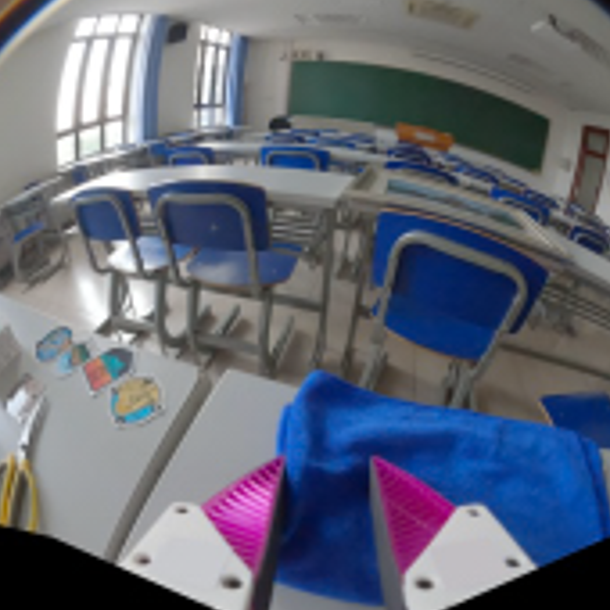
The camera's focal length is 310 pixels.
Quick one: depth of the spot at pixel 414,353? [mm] approx. 1453 mm
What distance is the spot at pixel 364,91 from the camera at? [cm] approx. 505.7 cm
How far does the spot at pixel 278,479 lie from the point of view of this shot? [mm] approx. 122 mm
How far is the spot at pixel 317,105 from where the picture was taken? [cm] approx. 544.6 cm
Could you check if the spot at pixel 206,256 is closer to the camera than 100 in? yes
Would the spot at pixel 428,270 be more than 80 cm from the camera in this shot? no
